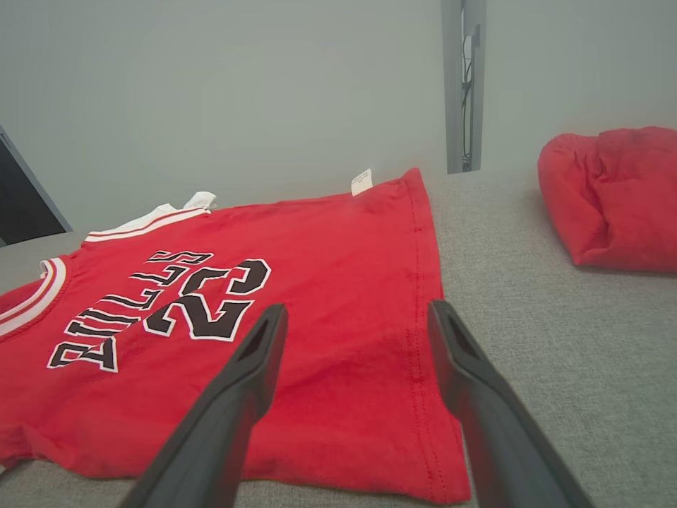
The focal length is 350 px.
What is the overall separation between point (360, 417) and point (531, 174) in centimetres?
34.0

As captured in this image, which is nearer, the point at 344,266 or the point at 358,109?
the point at 344,266

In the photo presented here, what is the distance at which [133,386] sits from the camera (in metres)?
0.231

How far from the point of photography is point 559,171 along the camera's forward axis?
29.2 cm

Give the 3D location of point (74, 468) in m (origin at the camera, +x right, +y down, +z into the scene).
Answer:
(-0.154, 0.124, 0.194)

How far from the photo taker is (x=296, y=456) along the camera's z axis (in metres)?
0.172

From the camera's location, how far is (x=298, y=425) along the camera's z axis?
7.27 inches

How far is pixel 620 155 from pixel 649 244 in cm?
10.7

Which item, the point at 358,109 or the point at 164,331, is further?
the point at 358,109

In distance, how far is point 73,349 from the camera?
26.3 cm

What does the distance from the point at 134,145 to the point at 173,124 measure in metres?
0.109

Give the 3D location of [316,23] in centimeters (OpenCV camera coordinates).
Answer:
(-3.7, -39.8, 63.5)

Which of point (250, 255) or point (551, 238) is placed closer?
point (551, 238)

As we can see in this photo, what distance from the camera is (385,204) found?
1.203ft

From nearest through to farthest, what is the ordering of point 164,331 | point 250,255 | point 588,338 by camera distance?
point 588,338
point 164,331
point 250,255

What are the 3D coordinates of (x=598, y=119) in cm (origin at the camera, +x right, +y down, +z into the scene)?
(48.5, -25.2, 63.9)

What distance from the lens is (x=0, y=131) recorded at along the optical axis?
2.620 feet

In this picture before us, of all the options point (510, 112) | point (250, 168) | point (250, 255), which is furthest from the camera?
point (250, 168)

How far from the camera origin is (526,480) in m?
0.056

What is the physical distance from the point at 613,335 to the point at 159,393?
0.929 ft

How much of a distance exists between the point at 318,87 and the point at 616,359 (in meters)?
0.652

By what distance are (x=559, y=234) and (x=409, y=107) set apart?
487 mm

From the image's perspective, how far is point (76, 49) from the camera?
0.696 meters
